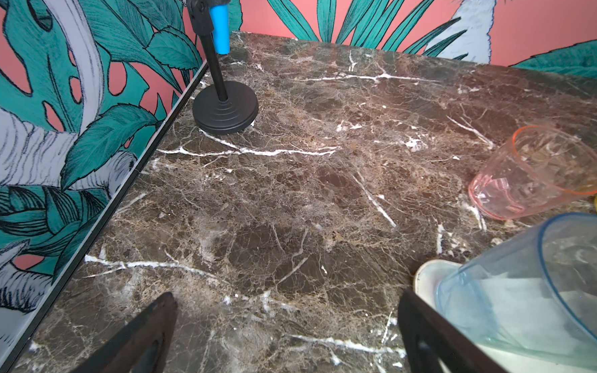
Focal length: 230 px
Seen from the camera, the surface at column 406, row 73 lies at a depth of 45.7 cm.
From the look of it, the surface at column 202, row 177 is 32.7 cm from the camera.
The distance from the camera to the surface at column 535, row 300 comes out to 15.0 cm.
